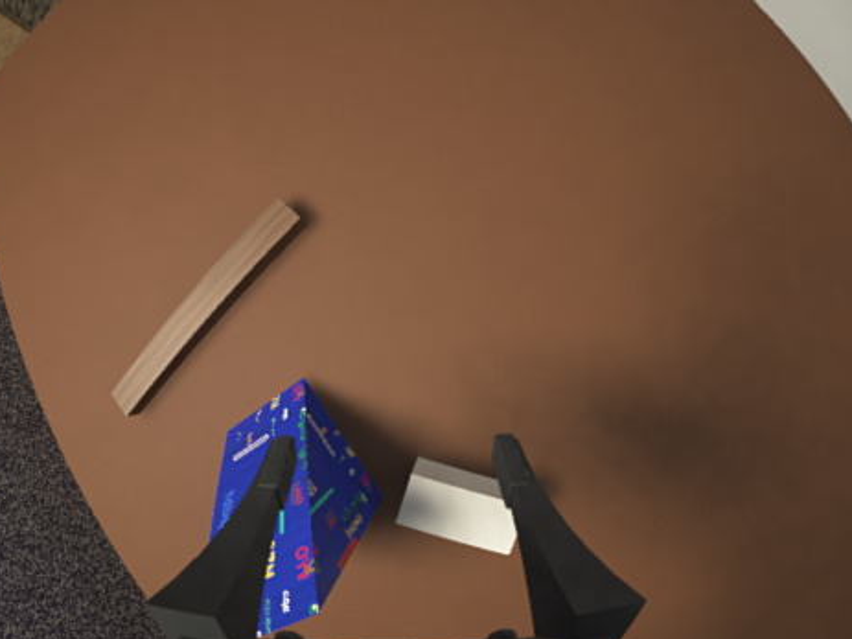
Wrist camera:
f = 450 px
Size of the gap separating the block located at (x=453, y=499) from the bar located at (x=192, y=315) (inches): 6
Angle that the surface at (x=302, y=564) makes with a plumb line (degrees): 33
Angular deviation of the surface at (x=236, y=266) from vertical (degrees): 89
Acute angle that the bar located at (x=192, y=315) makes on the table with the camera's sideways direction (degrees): 44
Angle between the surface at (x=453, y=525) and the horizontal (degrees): 0
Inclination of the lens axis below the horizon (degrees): 84
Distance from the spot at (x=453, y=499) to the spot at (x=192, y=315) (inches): 7
